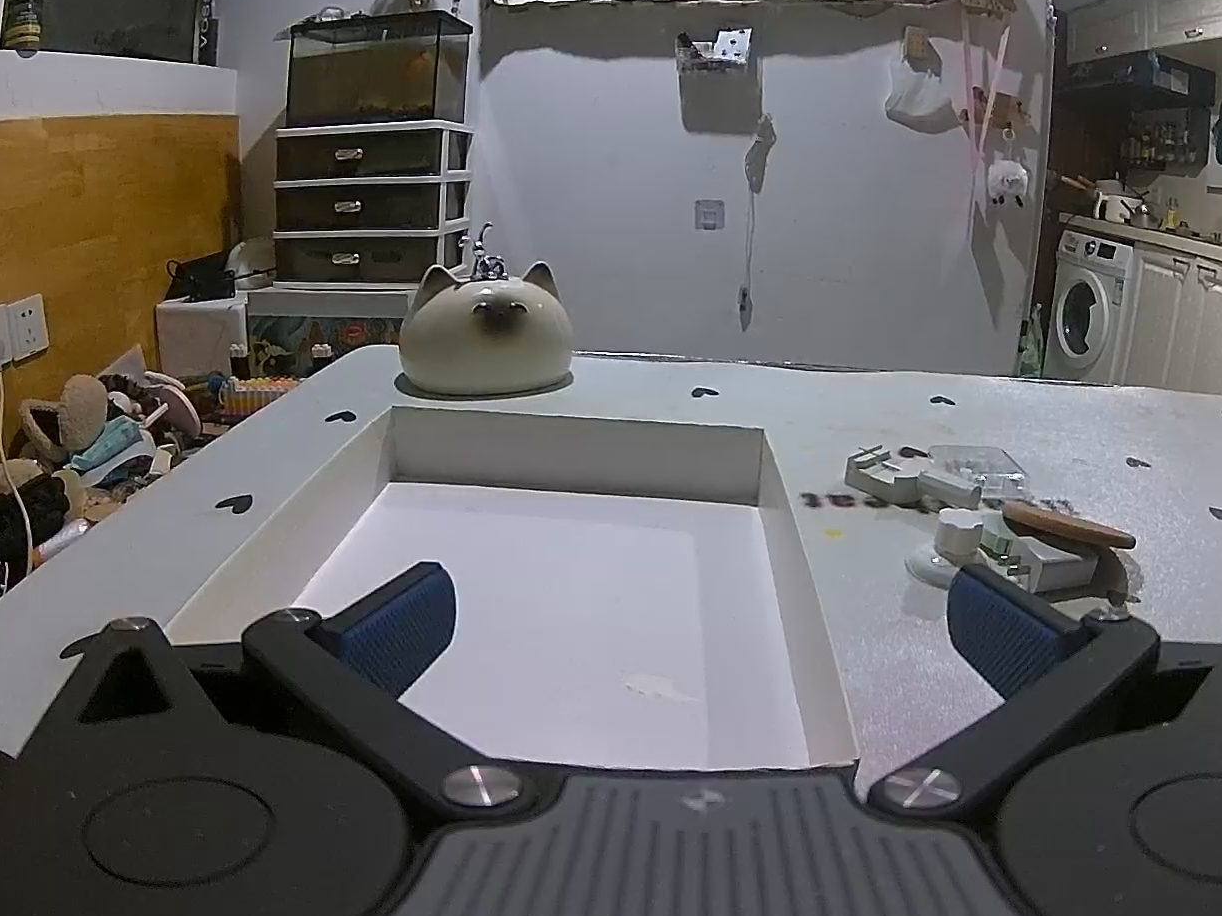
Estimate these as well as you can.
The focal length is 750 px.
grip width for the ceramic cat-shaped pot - 0.112 m.
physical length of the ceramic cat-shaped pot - 0.170 m.
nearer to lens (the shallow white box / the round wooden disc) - The shallow white box.
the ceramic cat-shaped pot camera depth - 0.678 m.
